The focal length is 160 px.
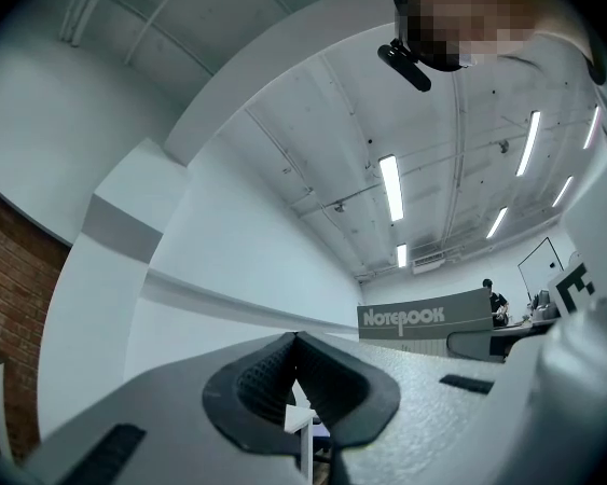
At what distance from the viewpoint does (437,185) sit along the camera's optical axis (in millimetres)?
2719

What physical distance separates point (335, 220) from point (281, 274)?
5.491 ft

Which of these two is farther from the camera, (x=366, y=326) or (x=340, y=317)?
(x=340, y=317)

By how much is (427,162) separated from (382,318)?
128.27 inches

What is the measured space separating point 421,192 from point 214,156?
3.56m

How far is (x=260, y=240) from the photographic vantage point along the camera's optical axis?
1681 millimetres

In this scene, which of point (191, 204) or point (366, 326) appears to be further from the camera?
point (191, 204)

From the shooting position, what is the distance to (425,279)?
458.1 centimetres

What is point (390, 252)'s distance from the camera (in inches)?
170.20

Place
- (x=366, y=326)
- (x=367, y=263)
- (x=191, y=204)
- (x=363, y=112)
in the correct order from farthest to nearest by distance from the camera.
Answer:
(x=367, y=263), (x=363, y=112), (x=191, y=204), (x=366, y=326)

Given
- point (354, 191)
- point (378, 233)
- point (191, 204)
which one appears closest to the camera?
point (191, 204)

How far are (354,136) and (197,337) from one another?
269.4 centimetres

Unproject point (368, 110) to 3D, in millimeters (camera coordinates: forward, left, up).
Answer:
(1774, -871, 1743)

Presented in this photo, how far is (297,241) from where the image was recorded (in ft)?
7.98

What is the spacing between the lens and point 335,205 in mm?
2446

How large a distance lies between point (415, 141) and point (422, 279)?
431.6cm

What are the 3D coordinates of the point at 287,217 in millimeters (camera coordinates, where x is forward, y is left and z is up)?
(2433, 241, 385)

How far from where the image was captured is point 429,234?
3.93 meters

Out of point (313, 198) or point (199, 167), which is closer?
point (199, 167)

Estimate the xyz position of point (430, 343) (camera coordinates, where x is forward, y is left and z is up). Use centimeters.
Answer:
(16.7, -17.3, -13.2)

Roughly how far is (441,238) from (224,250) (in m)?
5.47

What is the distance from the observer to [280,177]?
2.17 m

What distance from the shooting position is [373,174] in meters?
2.19
